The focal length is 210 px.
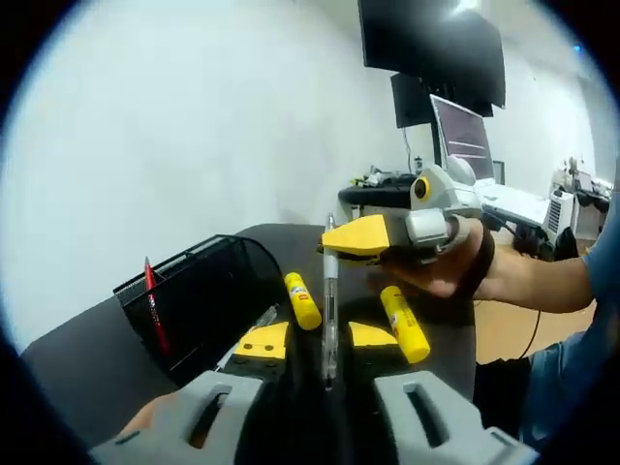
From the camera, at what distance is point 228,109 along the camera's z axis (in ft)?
1.981

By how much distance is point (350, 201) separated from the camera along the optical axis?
1.314m

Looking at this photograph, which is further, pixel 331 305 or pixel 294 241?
pixel 294 241

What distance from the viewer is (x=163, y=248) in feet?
1.564

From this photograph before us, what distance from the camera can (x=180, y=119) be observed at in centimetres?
46.6

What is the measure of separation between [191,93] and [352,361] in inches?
30.40

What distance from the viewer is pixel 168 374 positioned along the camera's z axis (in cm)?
15.7

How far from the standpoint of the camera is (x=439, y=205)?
0.601 ft

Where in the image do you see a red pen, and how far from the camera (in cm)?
(152,306), 19.3 cm

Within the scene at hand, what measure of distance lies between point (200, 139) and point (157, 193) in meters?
0.222

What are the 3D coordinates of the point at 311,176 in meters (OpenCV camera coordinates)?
(-0.014, -0.291, 1.047)

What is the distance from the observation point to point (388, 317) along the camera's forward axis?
0.735 feet

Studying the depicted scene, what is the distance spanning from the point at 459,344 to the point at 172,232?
2.252ft

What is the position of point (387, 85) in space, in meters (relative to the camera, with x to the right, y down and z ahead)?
(0.821, -1.629, 1.740)

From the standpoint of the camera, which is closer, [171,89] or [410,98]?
[171,89]

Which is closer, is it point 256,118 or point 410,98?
point 256,118

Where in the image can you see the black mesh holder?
[199,291]

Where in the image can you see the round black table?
[87,372]

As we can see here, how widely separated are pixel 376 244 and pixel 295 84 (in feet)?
3.504

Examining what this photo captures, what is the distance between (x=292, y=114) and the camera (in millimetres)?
875
